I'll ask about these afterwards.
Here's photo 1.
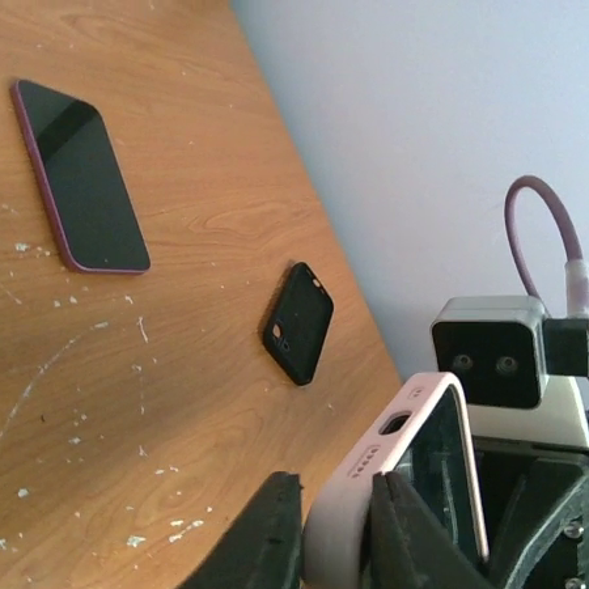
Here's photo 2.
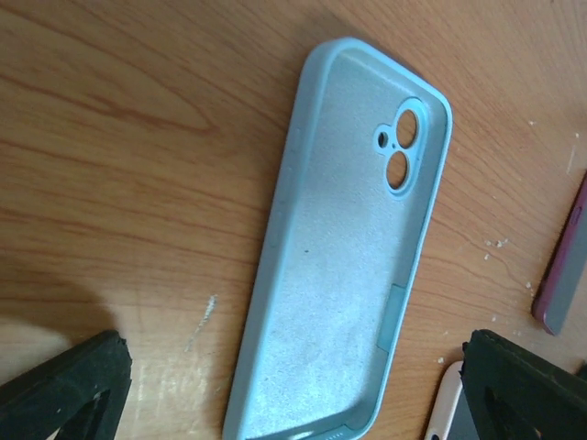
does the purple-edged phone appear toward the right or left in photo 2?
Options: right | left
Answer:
right
